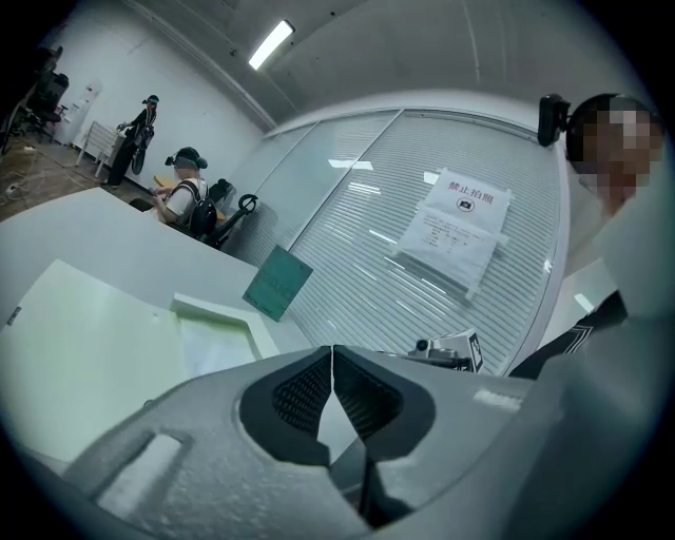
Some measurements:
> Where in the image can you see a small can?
I don't see a small can.
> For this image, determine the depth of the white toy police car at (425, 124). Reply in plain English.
I don't see the white toy police car anywhere in the frame.
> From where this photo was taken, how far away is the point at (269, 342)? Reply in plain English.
The depth of the point at (269, 342) is 366 mm.
